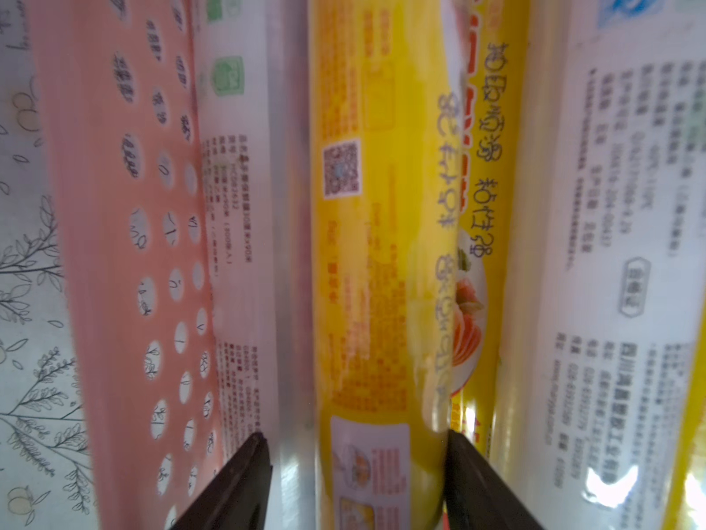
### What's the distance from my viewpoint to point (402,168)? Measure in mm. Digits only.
62

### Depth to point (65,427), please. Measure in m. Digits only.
0.139

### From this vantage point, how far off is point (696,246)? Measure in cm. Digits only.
6.7

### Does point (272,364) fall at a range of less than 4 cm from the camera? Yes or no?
No.

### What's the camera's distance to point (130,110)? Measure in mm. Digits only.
73

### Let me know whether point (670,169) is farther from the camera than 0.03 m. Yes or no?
Yes.

